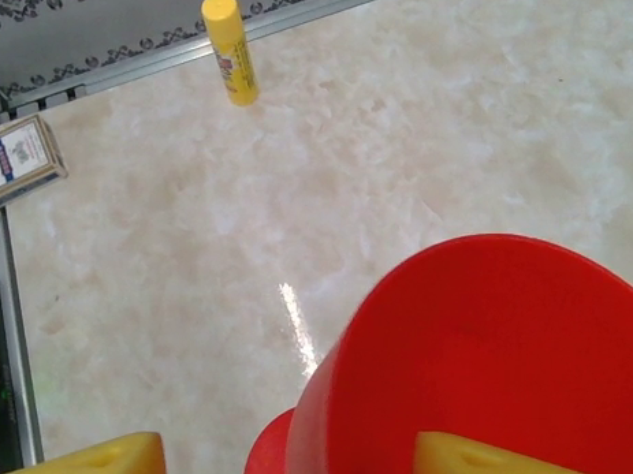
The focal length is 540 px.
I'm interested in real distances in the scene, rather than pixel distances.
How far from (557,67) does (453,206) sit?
6.37 inches

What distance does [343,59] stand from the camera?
487 mm

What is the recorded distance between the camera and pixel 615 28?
19.13 inches

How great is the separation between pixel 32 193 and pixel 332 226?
10.27 inches

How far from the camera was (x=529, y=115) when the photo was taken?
45.7cm

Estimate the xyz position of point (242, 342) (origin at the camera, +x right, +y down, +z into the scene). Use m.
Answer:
(-0.055, 0.079, 0.397)

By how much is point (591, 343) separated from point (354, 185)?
323 mm

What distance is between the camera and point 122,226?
0.44m

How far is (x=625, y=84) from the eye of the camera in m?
0.46

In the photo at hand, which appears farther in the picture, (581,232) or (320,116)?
(320,116)

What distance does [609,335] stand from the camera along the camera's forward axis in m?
0.12

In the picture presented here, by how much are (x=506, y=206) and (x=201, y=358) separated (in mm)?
262

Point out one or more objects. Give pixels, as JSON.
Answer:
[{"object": "bowl", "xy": [505, 374]}]

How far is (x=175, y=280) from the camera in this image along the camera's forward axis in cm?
41.7

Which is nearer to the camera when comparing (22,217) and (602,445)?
(602,445)

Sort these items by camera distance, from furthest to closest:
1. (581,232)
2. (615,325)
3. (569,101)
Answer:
(569,101), (581,232), (615,325)

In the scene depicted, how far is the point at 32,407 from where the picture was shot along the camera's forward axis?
1.268 ft

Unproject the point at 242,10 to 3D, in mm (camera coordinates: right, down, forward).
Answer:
(-77, -235, 560)
